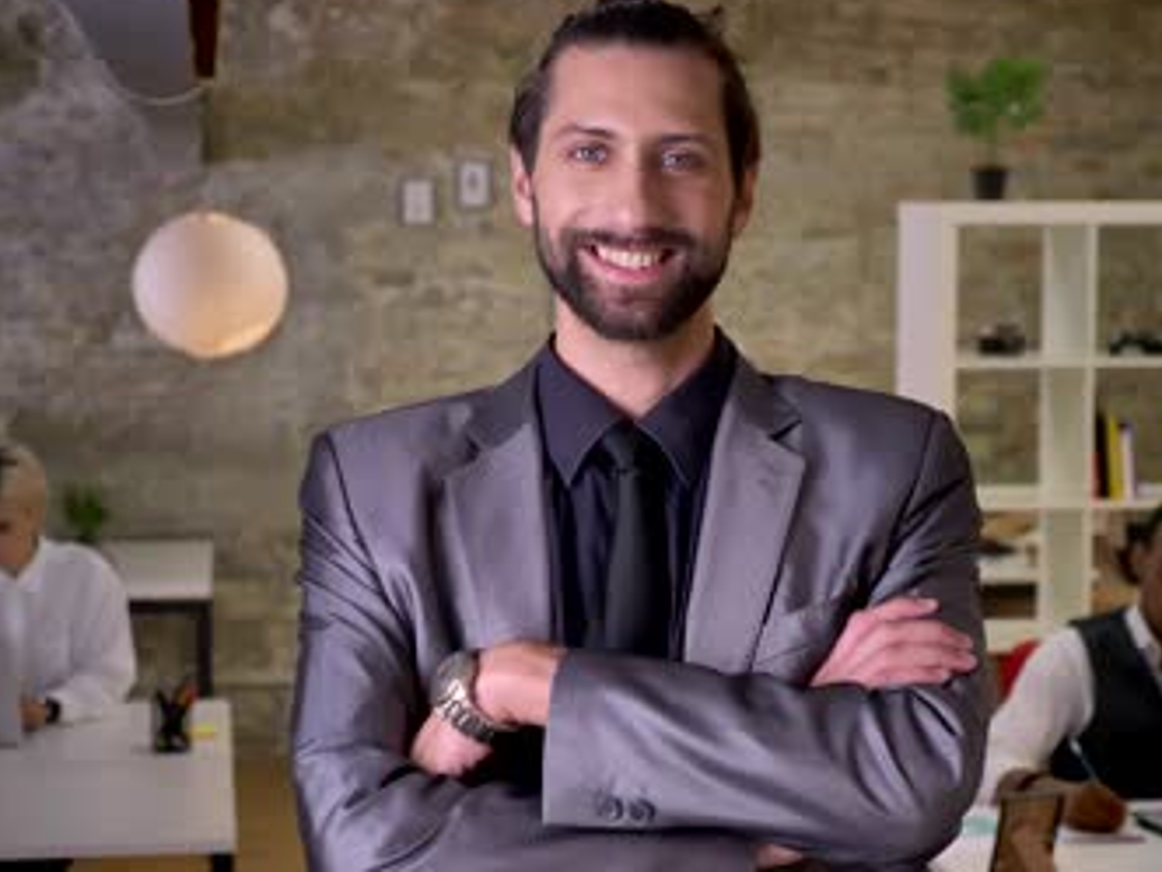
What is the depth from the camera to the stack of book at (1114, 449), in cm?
692.6
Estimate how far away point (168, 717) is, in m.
5.516
